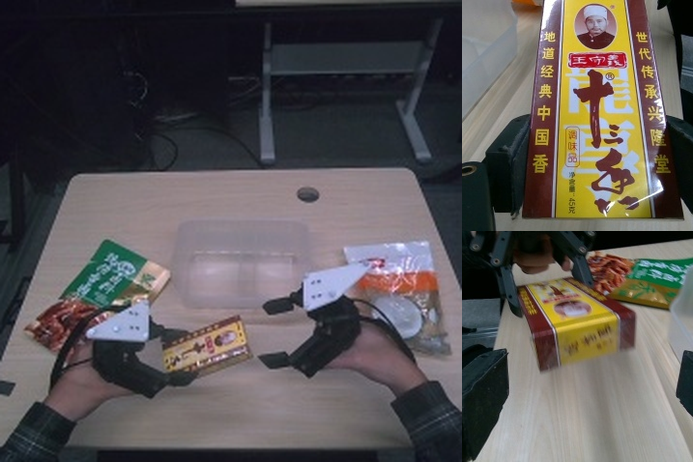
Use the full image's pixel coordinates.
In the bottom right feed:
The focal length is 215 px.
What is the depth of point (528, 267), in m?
0.27
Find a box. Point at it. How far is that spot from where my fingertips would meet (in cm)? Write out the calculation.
Where the fingertips would meet: pixel (588, 356), depth ≈ 11.2 cm
Box: pixel (575, 325), depth ≈ 11.5 cm
Forward = object depth - fingertip depth = 11.5 - 11.2 = 0.3 cm
Right of the fingertips ≈ -0.7 cm
Down from the fingertips ≈ -1.7 cm
Total distance = sqrt(forward^2 + right^2 + down^2) = sqrt(0.3^2 + (-0.7)^2 + (-1.7)^2) = 1.9 cm
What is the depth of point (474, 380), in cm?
6.6
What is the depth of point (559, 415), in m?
0.22
